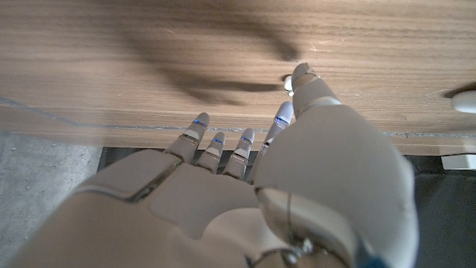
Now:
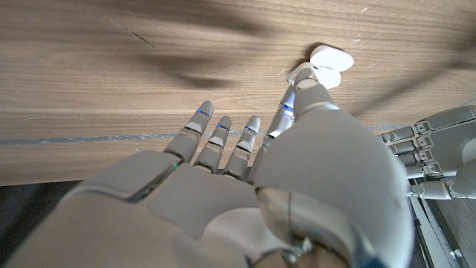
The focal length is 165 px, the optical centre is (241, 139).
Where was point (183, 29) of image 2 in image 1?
[356, 60]
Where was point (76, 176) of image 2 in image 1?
[164, 146]
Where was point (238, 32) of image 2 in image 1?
[420, 61]
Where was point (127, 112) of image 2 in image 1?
[238, 115]
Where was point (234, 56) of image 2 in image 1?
[390, 80]
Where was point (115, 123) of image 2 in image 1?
[221, 120]
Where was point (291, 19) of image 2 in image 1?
out of view
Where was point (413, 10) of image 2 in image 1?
out of view
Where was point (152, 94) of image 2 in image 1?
[272, 104]
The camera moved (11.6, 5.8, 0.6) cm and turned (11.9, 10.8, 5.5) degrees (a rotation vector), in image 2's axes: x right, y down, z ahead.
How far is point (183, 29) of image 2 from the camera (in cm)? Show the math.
Same point in image 1: (356, 60)
Lens distortion: small, but non-square pixels can throw off triangulation
Depth by eye ≈ 15.4 cm
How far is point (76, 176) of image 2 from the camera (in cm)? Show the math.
Same point in image 1: (164, 146)
Lens distortion: small
With the camera's turn undone = (164, 146) rotated by (-11.9, -10.8, -5.5) degrees = (121, 195)
Shift in x = 121 - 76 = 45 px
Pixels from centre = 121 - 241 = -120 px
Depth = (focal length * move right - pixels from centre * move ahead) / shift = (165 * 11.6 - (-120) * 0.6) / 45 = (1914 - (-72)) / 45 = 1986 / 45 = 44.1 cm
